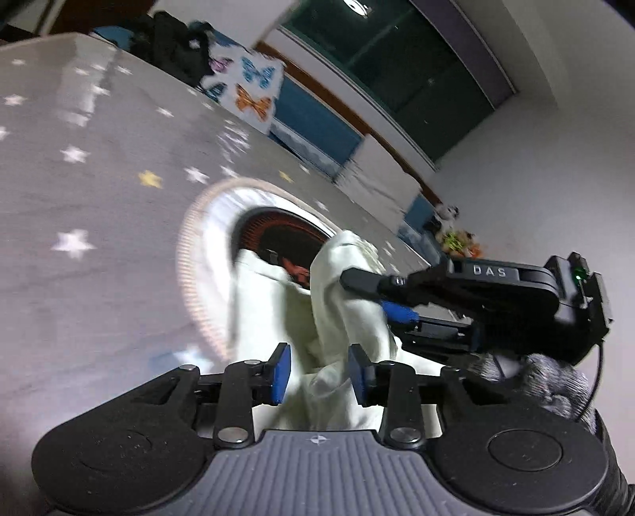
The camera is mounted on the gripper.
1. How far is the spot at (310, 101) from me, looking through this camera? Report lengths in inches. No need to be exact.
~63in
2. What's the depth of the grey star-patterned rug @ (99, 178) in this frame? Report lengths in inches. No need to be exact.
~7in
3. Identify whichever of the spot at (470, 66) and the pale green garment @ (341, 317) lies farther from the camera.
the spot at (470, 66)
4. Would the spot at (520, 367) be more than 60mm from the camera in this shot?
yep
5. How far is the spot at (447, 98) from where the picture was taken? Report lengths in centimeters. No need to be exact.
~232cm
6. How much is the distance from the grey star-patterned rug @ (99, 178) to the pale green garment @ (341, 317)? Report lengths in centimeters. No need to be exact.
~22cm
